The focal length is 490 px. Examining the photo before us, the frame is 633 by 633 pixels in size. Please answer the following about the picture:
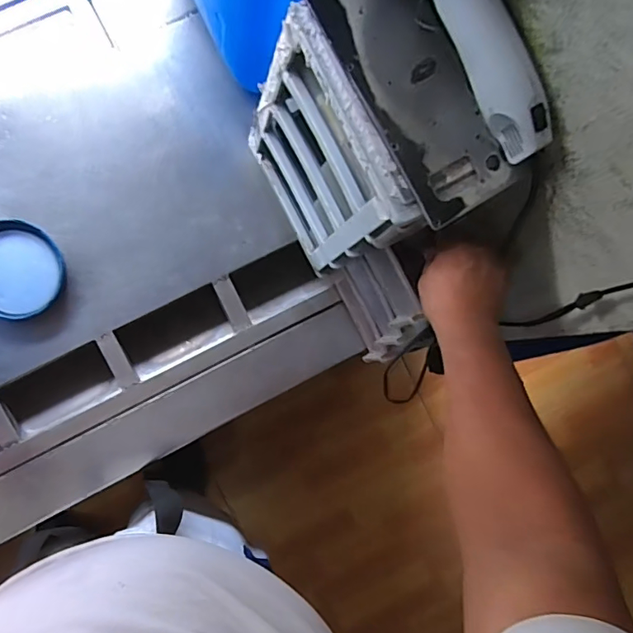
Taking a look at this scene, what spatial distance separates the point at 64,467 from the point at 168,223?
15.76 inches

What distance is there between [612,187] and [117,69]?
24.33 inches

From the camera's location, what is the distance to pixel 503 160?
51.6 cm

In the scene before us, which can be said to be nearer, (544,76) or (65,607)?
(65,607)

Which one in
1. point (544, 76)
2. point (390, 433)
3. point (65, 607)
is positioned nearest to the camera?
point (65, 607)

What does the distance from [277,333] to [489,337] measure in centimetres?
30.8

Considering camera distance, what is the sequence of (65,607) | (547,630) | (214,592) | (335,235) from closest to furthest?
1. (547,630)
2. (65,607)
3. (214,592)
4. (335,235)

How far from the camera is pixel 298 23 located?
0.486m

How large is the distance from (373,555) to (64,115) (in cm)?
123.3

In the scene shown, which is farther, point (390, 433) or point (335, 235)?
point (390, 433)

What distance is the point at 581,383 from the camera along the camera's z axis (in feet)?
5.571

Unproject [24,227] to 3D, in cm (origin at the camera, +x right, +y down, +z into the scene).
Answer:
(-38.3, -11.3, 62.4)

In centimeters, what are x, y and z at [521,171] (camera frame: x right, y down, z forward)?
(18.4, -12.8, 51.4)

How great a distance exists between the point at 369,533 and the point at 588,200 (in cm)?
107.0

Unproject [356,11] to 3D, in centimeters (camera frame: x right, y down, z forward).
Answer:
(3.0, -26.6, 49.9)

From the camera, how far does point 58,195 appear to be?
25.72 inches

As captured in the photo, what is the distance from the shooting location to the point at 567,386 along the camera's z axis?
5.608 feet

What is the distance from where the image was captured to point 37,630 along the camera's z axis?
0.267 metres

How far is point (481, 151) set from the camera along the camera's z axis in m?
0.515

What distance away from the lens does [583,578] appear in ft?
1.015

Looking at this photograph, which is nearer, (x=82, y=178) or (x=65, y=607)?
(x=65, y=607)

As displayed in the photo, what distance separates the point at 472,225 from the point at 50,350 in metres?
0.534

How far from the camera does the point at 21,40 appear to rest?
68.5 cm
